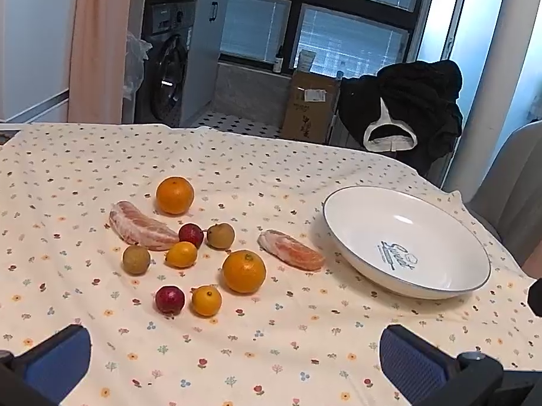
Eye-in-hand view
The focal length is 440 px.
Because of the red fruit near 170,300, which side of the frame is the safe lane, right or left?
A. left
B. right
B. right
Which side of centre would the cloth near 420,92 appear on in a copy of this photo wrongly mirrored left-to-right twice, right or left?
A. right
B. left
A. right
